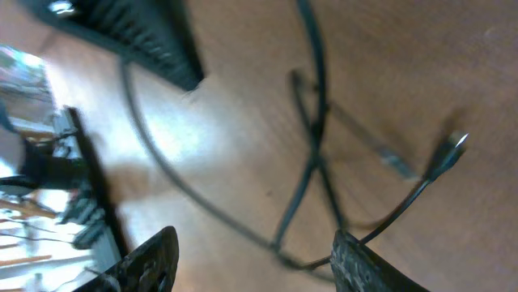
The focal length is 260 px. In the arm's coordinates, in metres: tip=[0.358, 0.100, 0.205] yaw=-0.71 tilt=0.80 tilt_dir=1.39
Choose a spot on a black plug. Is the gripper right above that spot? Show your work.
Black plug: pixel (450, 149)
Going straight down, the gripper lands at: (351, 222)
Offset right in the picture ≈ 0.097 m
Offset up in the picture ≈ 0.069 m
Picture right, in the arm's axes = (cos(yaw), sin(yaw)) = (cos(-0.71), sin(-0.71)) = (0.758, -0.652)
Picture up, in the arm's axes = (-sin(yaw), cos(yaw)) = (0.652, 0.758)
Move = offset right × picture right + offset up × picture up = 0.097 × (0.758, -0.652) + 0.069 × (0.652, 0.758) = (0.119, -0.011) m
New position = tip + move = (0.358, 0.100) + (0.119, -0.011) = (0.477, 0.089) m
Length of the move = √(0.119² + (-0.011)²) = 0.120 m
Lined up (within 0.02 m)? 0.120 ≥ 0.02, so no
